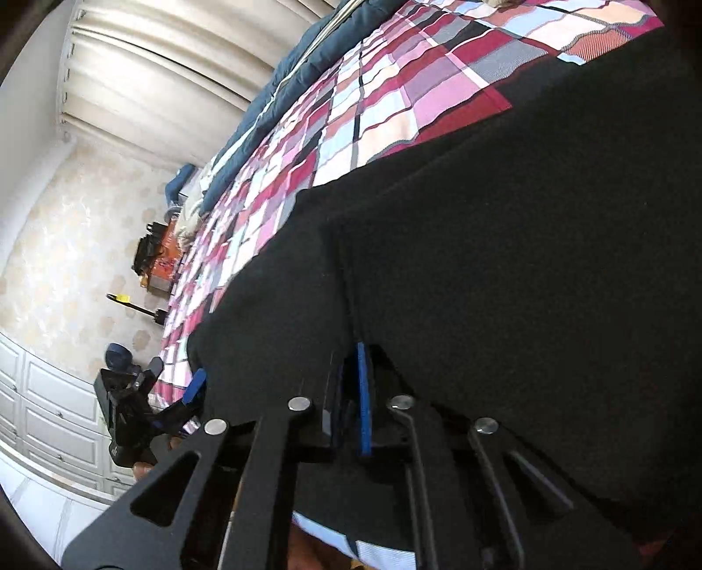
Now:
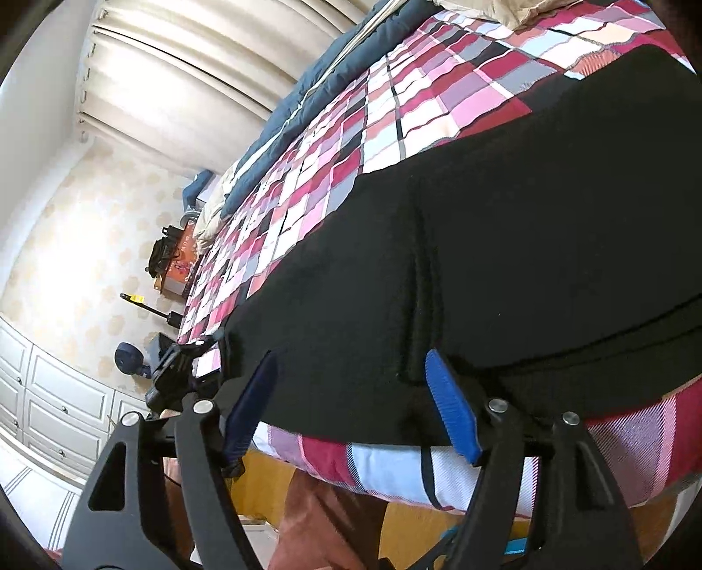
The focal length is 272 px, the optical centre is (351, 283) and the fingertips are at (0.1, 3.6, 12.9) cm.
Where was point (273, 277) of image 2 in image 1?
[223, 300]
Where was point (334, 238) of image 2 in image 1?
[272, 265]
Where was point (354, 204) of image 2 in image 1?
[294, 224]
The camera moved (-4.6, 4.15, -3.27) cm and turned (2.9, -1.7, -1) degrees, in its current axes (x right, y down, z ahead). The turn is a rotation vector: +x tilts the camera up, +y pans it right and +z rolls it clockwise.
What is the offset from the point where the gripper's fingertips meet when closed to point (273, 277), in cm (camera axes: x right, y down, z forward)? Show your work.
In image 1: (223, 300)
Lens distortion: too large to triangulate
Depth ~ 33.0 cm
Right of the camera ~ -9.9 cm
Down from the camera ~ -0.8 cm
From the fingertips = (right, down, depth) - fingertips = (-9.9, -0.8, 33.0) - (0.1, 3.6, 12.9) = (-10.0, -4.4, 20.1) cm
Would closing now pinch that exact spot? no
